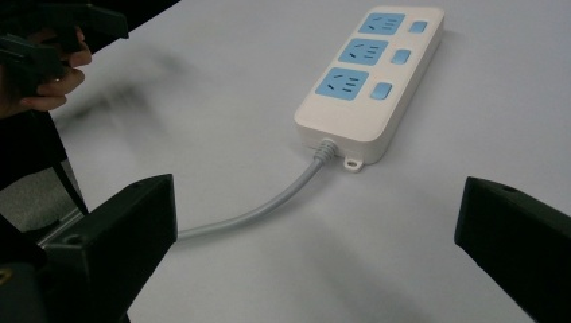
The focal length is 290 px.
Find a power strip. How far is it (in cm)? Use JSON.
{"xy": [349, 112], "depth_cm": 21.7}
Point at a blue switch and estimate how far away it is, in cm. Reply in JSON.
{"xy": [383, 88], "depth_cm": 22.2}
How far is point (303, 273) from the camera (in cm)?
18.7
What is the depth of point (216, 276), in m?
0.204
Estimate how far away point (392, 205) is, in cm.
19.6
